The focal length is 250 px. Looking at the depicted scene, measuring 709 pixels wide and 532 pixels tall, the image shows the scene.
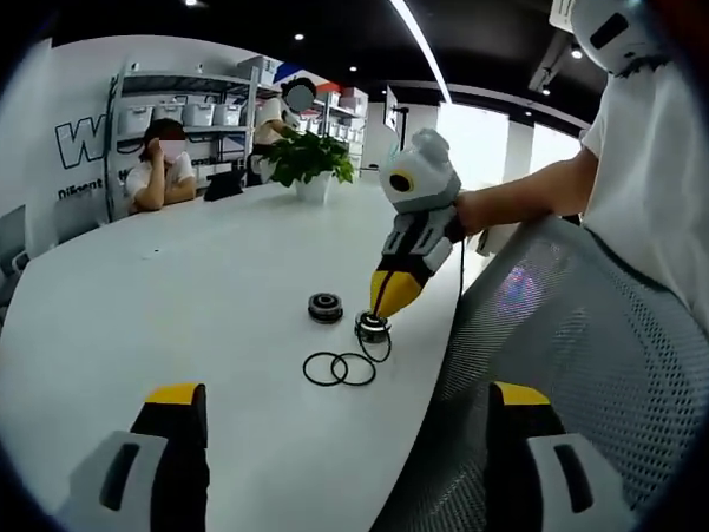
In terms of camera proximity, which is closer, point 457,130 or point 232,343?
point 232,343

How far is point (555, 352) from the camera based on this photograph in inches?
5.34

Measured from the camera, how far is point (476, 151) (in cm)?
473.1

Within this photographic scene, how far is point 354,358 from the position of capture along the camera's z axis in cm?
24.9

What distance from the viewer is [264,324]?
0.280m

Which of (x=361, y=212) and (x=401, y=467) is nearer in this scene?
(x=401, y=467)

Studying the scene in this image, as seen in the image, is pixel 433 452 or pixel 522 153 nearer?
pixel 433 452

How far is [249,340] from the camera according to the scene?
25.2 centimetres

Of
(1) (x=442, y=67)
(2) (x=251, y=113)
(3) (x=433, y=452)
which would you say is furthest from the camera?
(1) (x=442, y=67)

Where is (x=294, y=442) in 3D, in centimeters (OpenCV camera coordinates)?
(-4.7, 13.7, 15.4)

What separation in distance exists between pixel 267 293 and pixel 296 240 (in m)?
0.230

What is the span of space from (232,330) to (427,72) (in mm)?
5484

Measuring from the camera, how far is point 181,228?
1.918ft

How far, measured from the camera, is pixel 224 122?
1904mm

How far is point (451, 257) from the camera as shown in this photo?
1.769 ft

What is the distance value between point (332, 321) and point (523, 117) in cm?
632.0

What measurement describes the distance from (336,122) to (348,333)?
4.911m

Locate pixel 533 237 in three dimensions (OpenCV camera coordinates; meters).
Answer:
(0.243, -0.040, 0.273)

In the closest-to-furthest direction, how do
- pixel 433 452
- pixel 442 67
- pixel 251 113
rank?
pixel 433 452 → pixel 251 113 → pixel 442 67

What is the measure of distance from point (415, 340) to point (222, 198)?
3.426 feet

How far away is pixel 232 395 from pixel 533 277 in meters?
0.339

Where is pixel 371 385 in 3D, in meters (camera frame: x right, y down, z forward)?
(0.016, 0.113, 0.217)

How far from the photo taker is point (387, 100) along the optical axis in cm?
182.2
